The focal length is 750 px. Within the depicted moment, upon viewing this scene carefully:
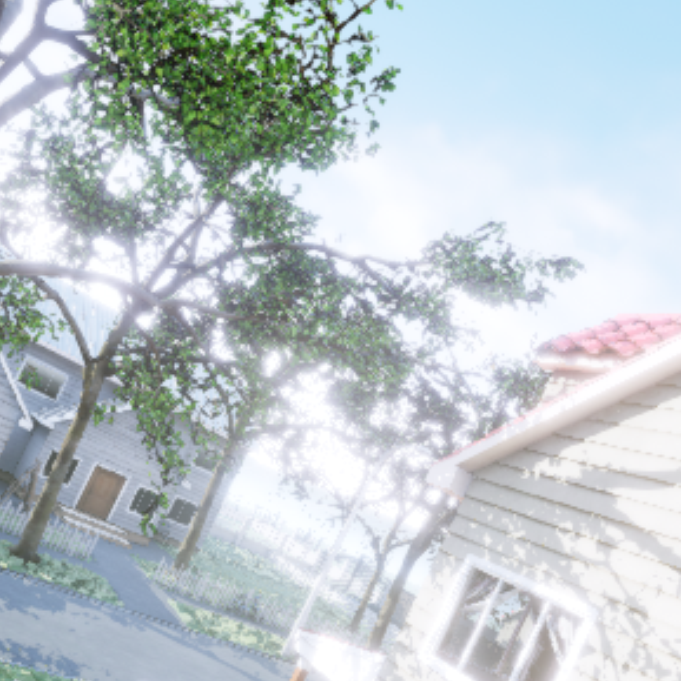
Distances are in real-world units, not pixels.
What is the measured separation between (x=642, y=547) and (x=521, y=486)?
71.2 inches

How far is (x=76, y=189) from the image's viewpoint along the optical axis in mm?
22581

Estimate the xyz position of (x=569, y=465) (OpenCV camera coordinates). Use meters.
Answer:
(2.53, 1.43, 8.19)

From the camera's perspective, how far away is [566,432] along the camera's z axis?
8467 mm

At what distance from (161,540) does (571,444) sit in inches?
1261

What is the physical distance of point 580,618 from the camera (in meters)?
7.20

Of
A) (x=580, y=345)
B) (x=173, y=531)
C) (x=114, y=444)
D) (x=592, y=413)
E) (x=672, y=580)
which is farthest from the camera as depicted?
(x=173, y=531)

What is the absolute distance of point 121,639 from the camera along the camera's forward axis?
1858 centimetres

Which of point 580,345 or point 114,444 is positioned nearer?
point 580,345

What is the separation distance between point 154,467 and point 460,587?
2706cm

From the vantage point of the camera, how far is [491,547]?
8.39 metres

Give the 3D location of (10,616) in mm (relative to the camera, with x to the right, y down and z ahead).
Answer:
(-7649, 6432, 16583)

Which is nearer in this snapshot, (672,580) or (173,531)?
(672,580)

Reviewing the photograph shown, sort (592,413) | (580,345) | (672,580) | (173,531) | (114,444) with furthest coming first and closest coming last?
(173,531), (114,444), (580,345), (592,413), (672,580)

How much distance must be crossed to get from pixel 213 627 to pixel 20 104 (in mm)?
17452

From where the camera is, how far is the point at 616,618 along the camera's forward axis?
6.72 m

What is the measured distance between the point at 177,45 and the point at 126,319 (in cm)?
1246

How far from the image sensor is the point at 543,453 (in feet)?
28.2

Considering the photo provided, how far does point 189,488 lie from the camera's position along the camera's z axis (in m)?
34.1

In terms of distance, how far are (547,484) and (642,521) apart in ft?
4.40

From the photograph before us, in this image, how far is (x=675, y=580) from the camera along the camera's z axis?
6.50 meters

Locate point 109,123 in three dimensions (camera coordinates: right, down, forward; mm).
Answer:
(-3098, -2741, 11062)
